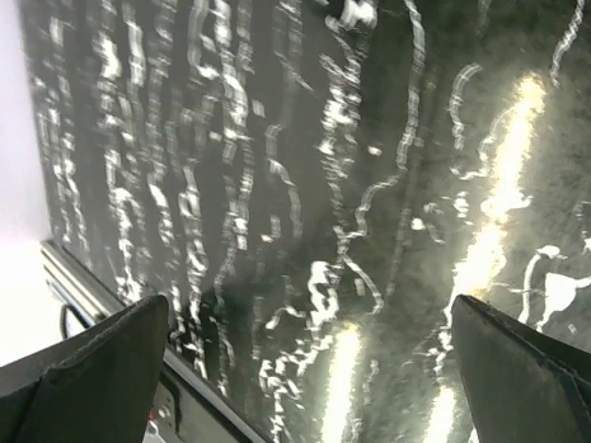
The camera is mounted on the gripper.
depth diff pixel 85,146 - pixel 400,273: 0.291 m
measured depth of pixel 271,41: 0.323 m
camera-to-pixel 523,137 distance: 0.221 m
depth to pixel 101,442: 0.102 m
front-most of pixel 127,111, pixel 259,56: pixel 259,56
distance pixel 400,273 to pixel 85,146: 0.436 m
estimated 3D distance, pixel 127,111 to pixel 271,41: 0.219 m
